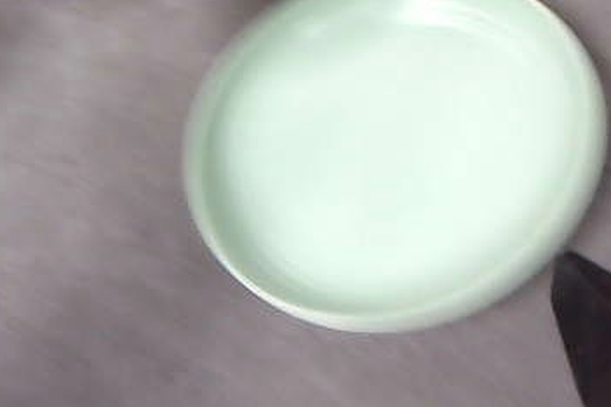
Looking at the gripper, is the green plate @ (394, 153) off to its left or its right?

Right for the green plate @ (394, 153).

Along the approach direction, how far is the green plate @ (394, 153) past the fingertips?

I'd say 25.3 cm.

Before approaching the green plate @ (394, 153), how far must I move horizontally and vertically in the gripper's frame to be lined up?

The gripper should go 6.2 cm right and 10.1 cm down.

